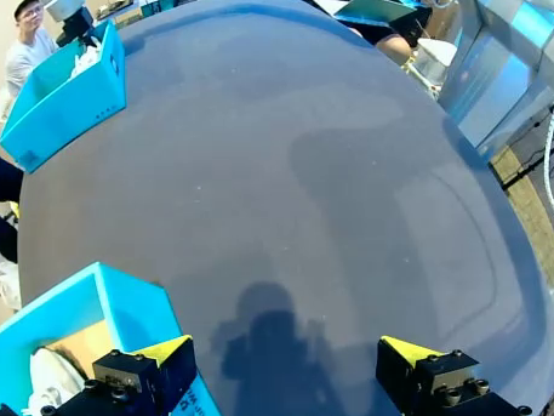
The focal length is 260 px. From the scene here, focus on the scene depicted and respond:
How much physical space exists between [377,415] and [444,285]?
0.21 metres

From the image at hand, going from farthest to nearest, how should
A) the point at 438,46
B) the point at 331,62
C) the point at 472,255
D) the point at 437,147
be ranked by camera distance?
the point at 438,46
the point at 331,62
the point at 437,147
the point at 472,255

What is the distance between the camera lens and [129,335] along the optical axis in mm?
165

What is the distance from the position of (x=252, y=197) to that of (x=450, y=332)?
0.35 meters

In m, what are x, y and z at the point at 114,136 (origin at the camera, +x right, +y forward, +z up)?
(-0.323, 0.426, 0.154)

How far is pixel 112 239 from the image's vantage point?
0.33m

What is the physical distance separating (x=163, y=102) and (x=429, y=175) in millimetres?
525

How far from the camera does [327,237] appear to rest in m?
0.34

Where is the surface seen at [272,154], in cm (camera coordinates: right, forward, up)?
(-0.8, 39.5, 8.3)

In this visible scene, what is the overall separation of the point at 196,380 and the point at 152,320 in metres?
0.09

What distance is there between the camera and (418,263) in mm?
321

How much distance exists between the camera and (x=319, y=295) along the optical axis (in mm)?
303

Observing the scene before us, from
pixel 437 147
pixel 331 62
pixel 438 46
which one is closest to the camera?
pixel 437 147

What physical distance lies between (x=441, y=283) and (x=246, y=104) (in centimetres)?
44.3

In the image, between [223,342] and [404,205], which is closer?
[223,342]

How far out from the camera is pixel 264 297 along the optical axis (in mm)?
302

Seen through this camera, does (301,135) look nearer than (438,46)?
Yes

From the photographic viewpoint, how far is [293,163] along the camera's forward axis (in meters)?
0.39

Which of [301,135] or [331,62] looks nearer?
[301,135]

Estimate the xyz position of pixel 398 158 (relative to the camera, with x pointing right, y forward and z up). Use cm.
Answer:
(20.5, 40.0, 9.1)

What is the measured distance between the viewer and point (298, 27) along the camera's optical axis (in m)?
0.61

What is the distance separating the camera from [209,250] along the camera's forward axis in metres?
0.33

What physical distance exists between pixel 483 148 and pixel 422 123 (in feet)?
1.70
